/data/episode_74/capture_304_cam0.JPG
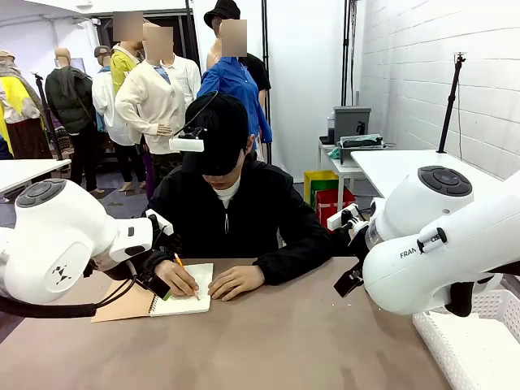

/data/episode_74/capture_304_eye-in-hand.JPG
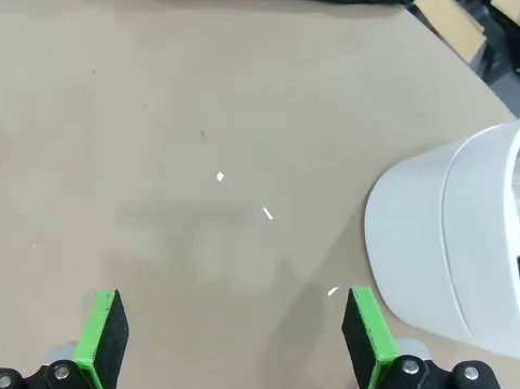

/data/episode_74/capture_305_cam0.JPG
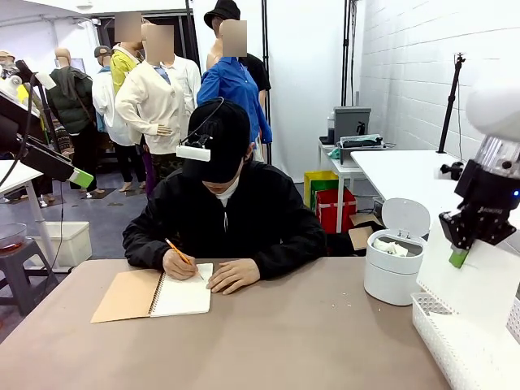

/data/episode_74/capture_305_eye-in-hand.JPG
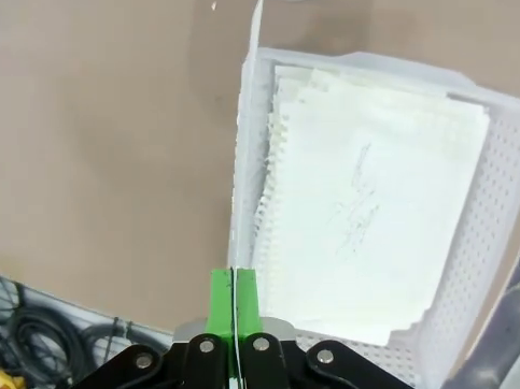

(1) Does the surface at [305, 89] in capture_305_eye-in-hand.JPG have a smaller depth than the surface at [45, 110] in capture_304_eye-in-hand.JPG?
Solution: No
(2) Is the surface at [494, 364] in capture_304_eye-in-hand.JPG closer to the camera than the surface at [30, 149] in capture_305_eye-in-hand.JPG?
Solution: Yes
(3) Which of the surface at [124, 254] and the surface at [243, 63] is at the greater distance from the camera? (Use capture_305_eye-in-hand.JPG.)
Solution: The surface at [124, 254]
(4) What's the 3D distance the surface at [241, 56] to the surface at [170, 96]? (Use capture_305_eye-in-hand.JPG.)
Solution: 0.073 metres
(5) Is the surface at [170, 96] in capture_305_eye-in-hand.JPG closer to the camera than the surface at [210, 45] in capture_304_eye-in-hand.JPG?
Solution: No
